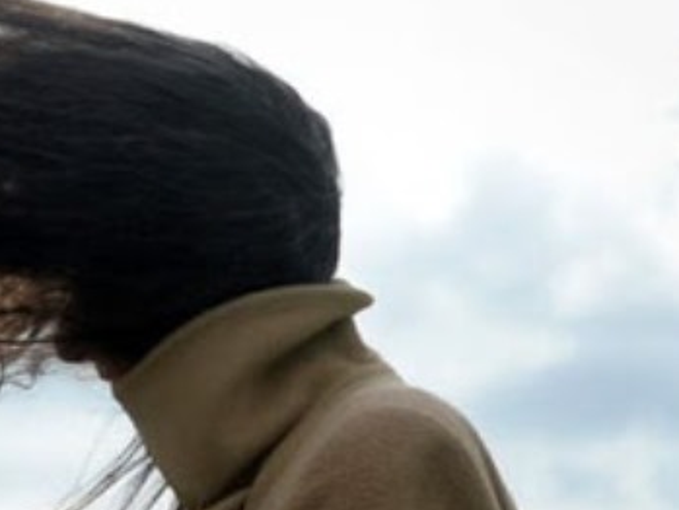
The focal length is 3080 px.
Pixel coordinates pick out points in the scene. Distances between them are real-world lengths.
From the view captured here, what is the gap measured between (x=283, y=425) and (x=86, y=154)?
0.79 feet

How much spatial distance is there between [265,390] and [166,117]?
0.21 meters

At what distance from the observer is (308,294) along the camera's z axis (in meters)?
2.21

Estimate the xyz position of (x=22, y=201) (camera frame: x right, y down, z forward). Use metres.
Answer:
(-0.23, -0.04, 2.18)

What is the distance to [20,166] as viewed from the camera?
218cm

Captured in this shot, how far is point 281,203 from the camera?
7.16ft

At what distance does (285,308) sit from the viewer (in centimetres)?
220

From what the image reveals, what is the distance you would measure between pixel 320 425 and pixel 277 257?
0.14 m

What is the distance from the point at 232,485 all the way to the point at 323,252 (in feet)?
0.60

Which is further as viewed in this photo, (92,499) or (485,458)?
(92,499)

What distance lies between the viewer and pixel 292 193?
2.19m

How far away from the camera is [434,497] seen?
2.02 meters

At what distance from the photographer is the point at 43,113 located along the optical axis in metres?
2.18

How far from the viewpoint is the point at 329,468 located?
2.06m

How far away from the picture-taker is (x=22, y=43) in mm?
2243

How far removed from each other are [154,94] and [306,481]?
31 centimetres

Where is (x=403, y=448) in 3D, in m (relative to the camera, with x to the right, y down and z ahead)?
(0.04, 0.13, 2.04)

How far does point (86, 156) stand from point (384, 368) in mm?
269

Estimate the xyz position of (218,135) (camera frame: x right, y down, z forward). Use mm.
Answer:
(-86, -85, 2185)
